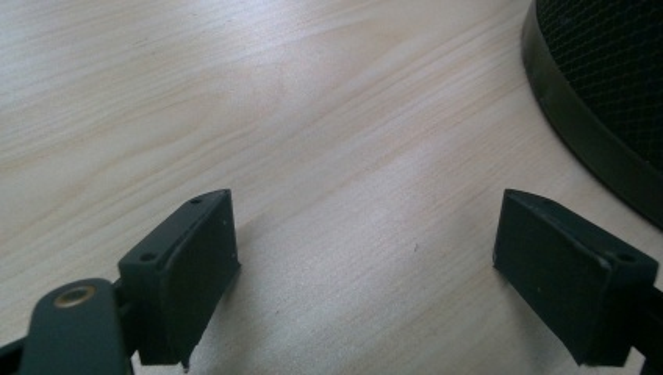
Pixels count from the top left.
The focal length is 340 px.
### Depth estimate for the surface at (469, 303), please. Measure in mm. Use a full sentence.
The estimated depth of the surface at (469, 303) from the camera is 108 mm.

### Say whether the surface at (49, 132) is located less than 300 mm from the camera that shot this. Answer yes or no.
yes

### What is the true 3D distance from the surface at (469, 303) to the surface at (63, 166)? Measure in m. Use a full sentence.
The real-world distance between the surface at (469, 303) and the surface at (63, 166) is approximately 0.153 m.

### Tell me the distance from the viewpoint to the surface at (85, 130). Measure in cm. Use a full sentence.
The distance from the camera to the surface at (85, 130) is 13.3 cm.

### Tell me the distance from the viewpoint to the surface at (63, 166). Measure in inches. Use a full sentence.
Along the camera's viewing axis, the surface at (63, 166) is 5.0 in out.

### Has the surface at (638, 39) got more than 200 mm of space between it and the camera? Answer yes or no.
no

